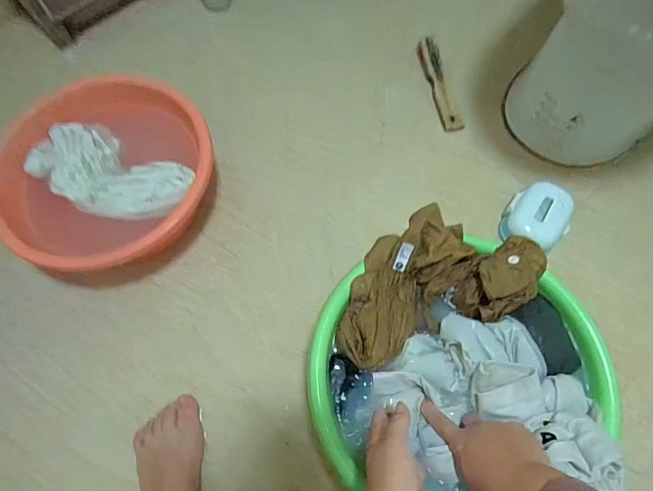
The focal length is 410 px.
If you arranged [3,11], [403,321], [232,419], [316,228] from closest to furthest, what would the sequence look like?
[403,321], [232,419], [316,228], [3,11]

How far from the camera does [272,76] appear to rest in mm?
918

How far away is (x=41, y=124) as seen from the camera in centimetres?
68.4

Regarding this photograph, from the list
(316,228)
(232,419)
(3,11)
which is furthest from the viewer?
(3,11)

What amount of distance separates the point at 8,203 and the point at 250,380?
0.458m

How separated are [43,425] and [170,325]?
0.784ft

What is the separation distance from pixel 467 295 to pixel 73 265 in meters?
0.554

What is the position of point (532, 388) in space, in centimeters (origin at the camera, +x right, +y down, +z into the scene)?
(24.7, 17.2, 49.2)

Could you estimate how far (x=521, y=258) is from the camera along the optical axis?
1.727 feet

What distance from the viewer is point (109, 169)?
0.661 m

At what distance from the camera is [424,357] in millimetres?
529

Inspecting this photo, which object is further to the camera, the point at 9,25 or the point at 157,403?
the point at 9,25

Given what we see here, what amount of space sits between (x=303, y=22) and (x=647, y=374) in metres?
0.949

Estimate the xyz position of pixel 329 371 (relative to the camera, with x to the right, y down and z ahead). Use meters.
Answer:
(0.004, 0.160, 0.516)

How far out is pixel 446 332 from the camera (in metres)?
0.526

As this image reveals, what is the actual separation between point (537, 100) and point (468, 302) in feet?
1.340

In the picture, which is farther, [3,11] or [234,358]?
[3,11]

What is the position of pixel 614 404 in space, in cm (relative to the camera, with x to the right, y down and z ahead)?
(34.5, 19.1, 49.2)

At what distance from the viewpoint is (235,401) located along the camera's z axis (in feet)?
2.018

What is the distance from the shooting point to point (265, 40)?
0.927 meters

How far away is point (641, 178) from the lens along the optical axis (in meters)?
0.734

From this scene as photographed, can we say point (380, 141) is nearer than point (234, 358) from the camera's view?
No

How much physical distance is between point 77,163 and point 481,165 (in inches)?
27.46
